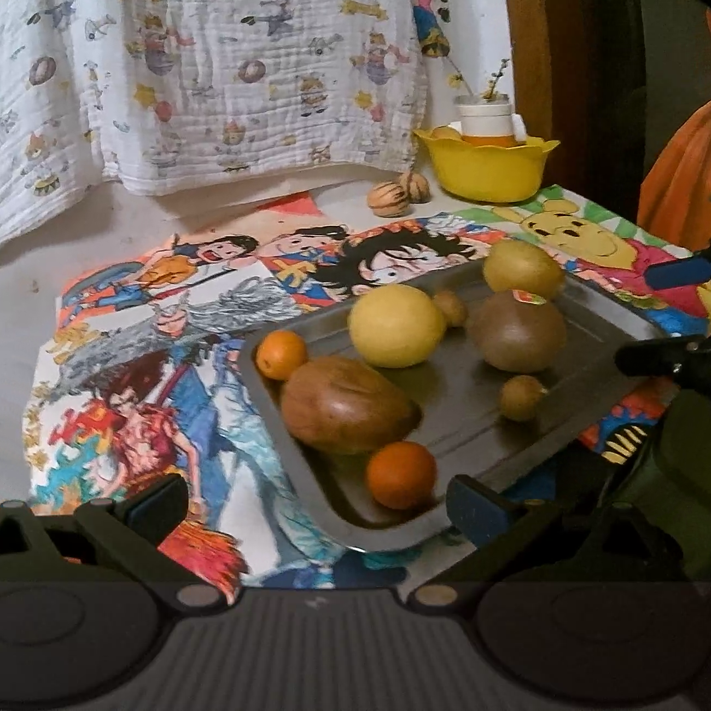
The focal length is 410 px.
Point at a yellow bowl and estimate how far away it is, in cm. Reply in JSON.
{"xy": [482, 174], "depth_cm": 47.6}
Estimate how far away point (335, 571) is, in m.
0.17
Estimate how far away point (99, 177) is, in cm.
41.2
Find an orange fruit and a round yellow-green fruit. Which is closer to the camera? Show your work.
Orange fruit: pixel (400, 472), depth: about 18.1 cm
Round yellow-green fruit: pixel (396, 324), depth: about 25.0 cm
Compare the depths: 18.1 < 25.0
Closer to the camera: orange fruit
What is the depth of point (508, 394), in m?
0.21
